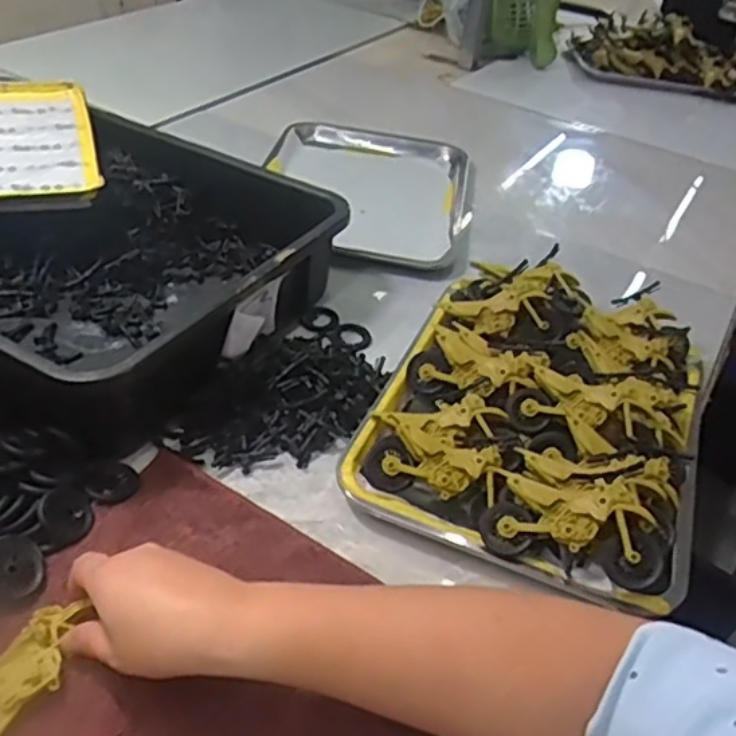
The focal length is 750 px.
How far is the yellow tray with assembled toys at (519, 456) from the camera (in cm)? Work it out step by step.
Edges: (347, 449), (689, 584)
True span ≈ 31.0 cm
Span in pixels = √((689 − 347)² + (584 − 449)²) = 368 px
Distance = focal length × true span / span in pixels = 750 × 31.0 / 368 = 63.2 cm
